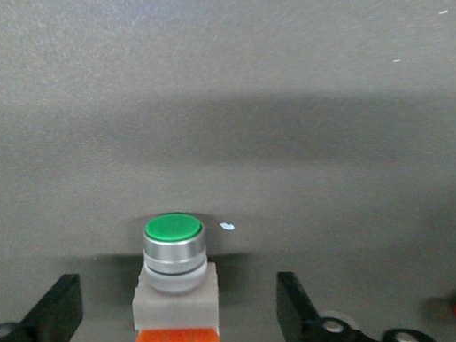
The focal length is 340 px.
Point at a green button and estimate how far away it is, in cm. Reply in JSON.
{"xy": [173, 227], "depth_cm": 15.3}
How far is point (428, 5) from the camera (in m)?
0.142
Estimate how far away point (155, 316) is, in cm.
15.0
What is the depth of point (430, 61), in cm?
14.8
